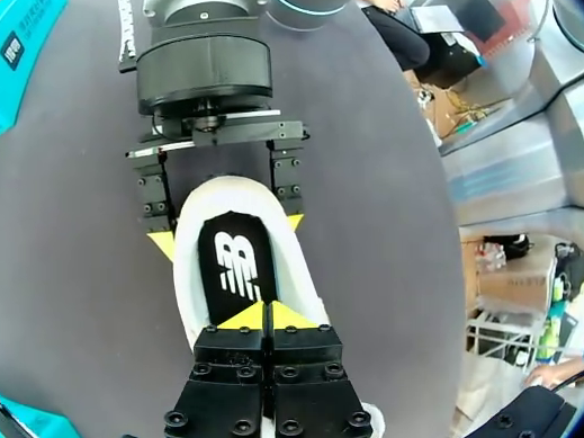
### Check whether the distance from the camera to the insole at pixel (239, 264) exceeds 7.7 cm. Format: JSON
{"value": true}

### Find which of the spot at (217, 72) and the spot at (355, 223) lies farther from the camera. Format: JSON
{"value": "spot at (355, 223)"}

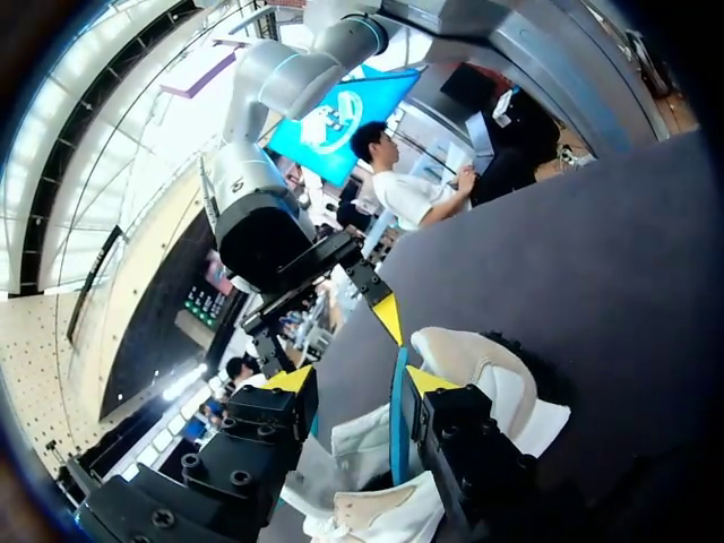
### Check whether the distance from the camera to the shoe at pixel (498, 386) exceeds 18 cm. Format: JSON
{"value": false}

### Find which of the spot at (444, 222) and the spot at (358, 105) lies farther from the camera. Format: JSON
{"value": "spot at (358, 105)"}

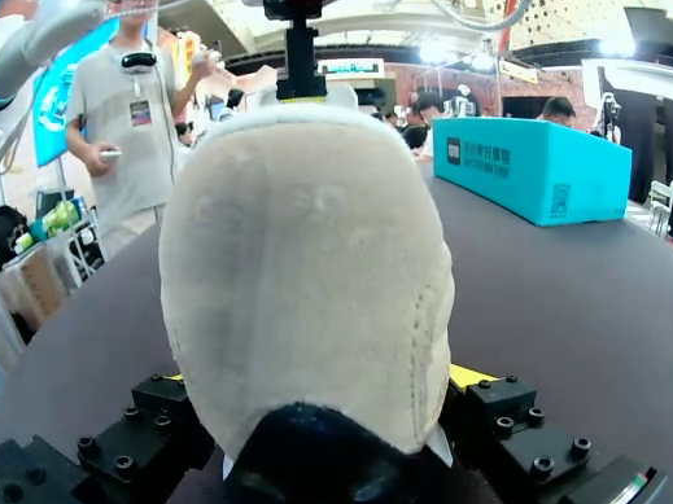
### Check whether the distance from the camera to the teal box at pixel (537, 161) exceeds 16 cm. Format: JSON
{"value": true}

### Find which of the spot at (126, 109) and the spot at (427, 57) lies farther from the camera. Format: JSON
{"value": "spot at (427, 57)"}

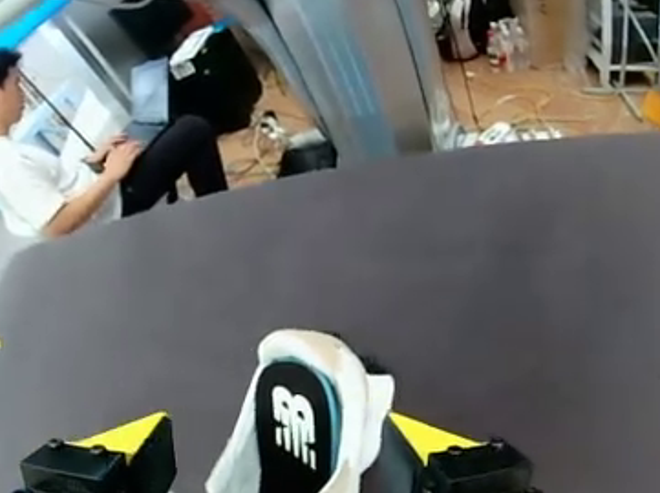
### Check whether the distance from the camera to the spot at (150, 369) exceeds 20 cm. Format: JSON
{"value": true}

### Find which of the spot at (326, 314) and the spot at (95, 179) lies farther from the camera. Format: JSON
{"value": "spot at (95, 179)"}

